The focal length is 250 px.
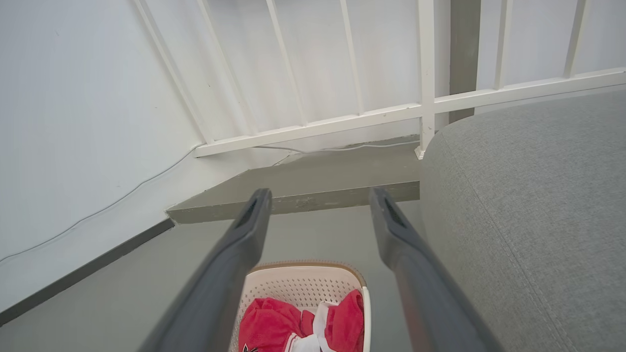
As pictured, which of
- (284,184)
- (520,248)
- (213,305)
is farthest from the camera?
(284,184)

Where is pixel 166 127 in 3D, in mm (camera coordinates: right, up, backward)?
(-527, 173, -877)

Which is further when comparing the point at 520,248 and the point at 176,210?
the point at 176,210

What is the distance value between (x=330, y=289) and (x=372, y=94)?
0.762 metres

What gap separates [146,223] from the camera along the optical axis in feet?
3.084

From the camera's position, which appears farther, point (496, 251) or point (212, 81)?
point (212, 81)

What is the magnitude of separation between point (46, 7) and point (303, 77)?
0.785 metres

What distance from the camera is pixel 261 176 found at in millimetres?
1025

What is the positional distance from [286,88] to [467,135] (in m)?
0.780

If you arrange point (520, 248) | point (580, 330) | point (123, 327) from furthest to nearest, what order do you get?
point (123, 327) → point (520, 248) → point (580, 330)

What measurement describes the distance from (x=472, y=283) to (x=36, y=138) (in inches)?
43.03

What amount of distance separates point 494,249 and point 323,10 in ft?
2.967

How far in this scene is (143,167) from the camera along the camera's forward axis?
34.42 inches

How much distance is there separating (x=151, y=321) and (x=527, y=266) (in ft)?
2.647

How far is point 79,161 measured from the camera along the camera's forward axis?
760mm

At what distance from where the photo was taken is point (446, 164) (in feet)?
1.288

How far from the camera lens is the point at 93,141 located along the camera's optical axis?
766mm

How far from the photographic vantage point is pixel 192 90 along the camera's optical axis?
0.877 metres

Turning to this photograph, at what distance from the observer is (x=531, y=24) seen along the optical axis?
66.6cm

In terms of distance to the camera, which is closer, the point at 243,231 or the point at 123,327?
the point at 243,231

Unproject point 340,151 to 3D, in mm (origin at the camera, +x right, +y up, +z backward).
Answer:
(117, 105, -1038)

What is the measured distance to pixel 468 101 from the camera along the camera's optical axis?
721mm

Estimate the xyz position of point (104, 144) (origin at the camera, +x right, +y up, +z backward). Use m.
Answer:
(-0.686, 0.103, -0.787)
